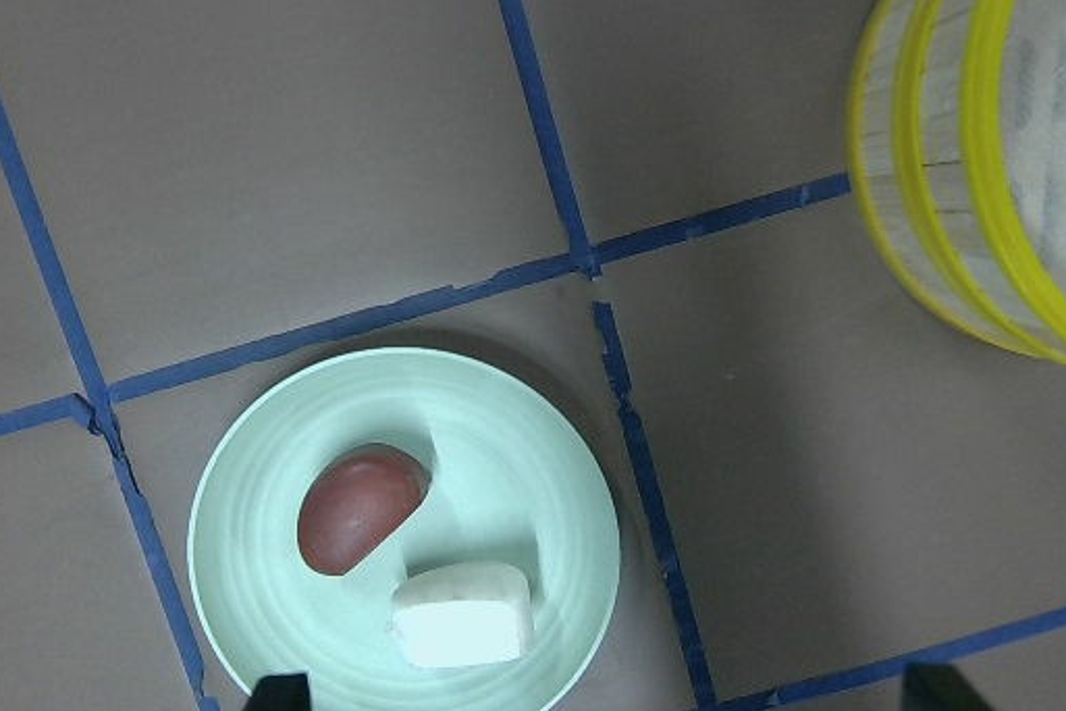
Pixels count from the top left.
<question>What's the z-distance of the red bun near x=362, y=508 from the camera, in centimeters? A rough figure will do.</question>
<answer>Its depth is about 43 centimeters.</answer>
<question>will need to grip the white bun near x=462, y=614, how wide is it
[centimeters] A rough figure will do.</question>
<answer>Around 6 centimeters, I'd say.</answer>
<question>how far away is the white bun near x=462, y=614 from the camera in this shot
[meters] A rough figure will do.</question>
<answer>I'd estimate 0.43 meters.</answer>
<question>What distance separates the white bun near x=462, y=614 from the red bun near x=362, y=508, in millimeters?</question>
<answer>Around 65 millimeters, point to point.</answer>
